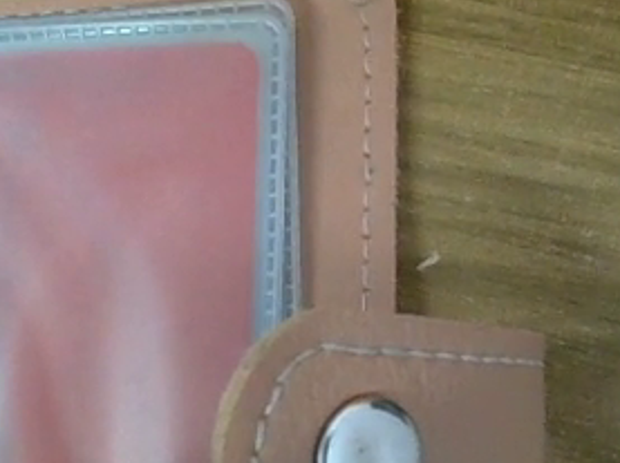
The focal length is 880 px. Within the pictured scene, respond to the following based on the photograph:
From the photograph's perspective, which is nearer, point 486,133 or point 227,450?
point 227,450

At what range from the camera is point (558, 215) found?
98 mm

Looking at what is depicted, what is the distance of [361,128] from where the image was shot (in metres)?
0.101

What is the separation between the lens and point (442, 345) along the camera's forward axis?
73mm

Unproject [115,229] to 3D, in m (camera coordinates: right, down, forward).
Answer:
(-0.022, 0.000, 0.098)

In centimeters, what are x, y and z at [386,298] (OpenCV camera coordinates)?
(0.8, 0.8, 9.9)

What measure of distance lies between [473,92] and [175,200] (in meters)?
0.036

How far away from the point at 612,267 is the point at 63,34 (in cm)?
6.8

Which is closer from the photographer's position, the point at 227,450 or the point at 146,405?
the point at 227,450

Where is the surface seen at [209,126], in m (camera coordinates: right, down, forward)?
(-0.011, -0.012, 0.099)

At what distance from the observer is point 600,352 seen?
0.096 metres

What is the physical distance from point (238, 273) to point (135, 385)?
17 mm

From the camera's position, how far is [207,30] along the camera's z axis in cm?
10.3

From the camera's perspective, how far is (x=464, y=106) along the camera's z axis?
10.1cm

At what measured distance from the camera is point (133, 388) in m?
0.096

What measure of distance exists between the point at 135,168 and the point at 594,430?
58 millimetres

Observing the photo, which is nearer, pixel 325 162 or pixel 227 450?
pixel 227 450

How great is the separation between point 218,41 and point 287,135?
0.55 inches

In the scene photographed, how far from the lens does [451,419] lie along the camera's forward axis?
72 millimetres

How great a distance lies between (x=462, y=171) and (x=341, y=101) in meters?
0.016

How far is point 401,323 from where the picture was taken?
2.78 inches
